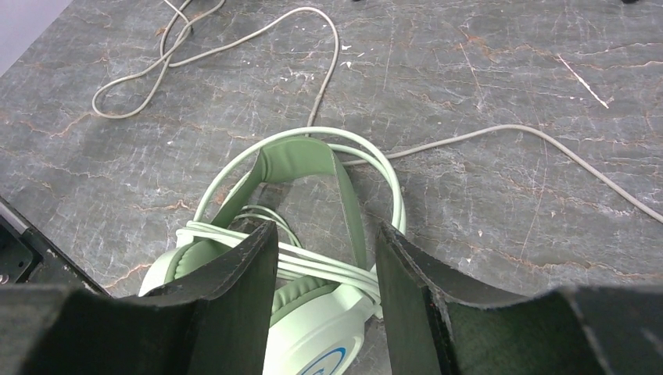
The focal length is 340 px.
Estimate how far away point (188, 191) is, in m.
0.355
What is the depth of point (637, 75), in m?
0.291
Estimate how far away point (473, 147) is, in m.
0.301
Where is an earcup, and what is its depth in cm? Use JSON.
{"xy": [309, 287], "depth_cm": 20.7}
